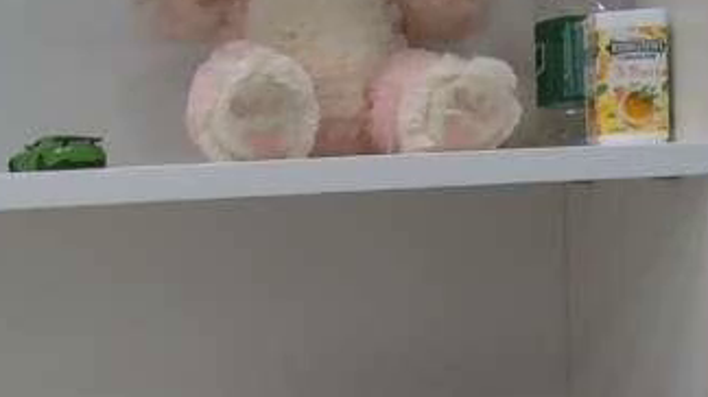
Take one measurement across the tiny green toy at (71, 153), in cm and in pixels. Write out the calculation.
Physical size ~ 5.5 cm
Edges: (18, 153), (105, 153)
Apparent size = 105 - 18 = 87 px
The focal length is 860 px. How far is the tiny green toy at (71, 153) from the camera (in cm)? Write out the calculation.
Depth = focal length * physical size / apparent size = 860 * 5.5 / 87 = 54.4 cm
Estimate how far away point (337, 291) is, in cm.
70.1
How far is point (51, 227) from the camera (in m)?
0.67
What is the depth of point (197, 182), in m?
0.44
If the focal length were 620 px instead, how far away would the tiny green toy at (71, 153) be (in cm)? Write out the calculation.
Depth = focal length * physical size / apparent size = 620 * 5.5 / 87 = 39.2 cm
